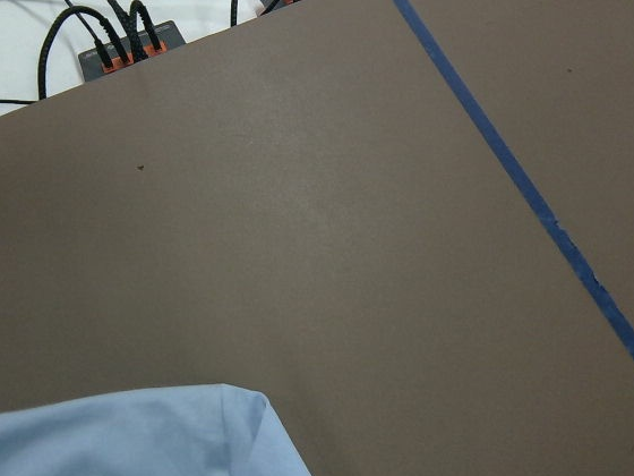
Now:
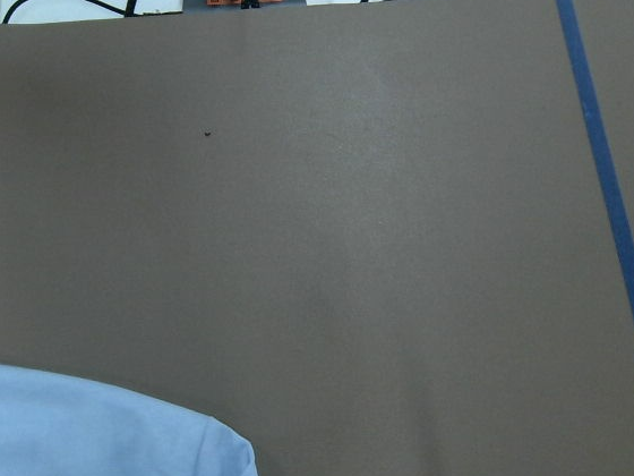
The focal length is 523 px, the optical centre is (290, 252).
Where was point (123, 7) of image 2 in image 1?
[35, 96]
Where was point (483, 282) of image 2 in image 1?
[399, 205]
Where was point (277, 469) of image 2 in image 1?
[290, 404]
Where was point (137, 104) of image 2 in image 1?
[75, 164]
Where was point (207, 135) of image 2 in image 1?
[141, 168]
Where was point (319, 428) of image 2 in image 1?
[312, 360]
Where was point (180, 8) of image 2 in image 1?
[82, 82]
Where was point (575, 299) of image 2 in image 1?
[472, 193]
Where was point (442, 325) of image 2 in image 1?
[378, 248]
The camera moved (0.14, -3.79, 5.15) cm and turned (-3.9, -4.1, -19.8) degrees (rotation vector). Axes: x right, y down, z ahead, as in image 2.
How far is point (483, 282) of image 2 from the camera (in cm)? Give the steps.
In image 1: (399, 205)
Lens distortion: small
With the camera's turn undone = (399, 205) rotated by (3.9, 4.1, 19.8) degrees = (455, 216)
Parallax in y = 216 − 282 = -66 px
Pixels from centre = 216 − 252 = -36 px
Depth = (focal length × move down − pixels from centre × move ahead) ÷ parallax = (523 × (-3.79) − (-36) × 5.15) ÷ (-66) = (-1982.17 − (-185.4)) ÷ (-66) = -1796.77 ÷ (-66) = 27.2 cm
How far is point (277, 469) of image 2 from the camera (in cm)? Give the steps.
In image 1: (290, 404)
Lens distortion: small
With the camera's turn undone = (290, 404) rotated by (3.9, 4.1, 19.8) degrees = (282, 364)
Parallax in y = 364 − 469 = -105 px
Pixels from centre = 364 − 252 = 112 px
Depth = (focal length × move down − pixels from centre × move ahead) ÷ parallax = (523 × (-3.79) − 112 × 5.15) ÷ (-105) = (-1982.17 − 576.8) ÷ (-105) = -2558.97 ÷ (-105) = 24.4 cm
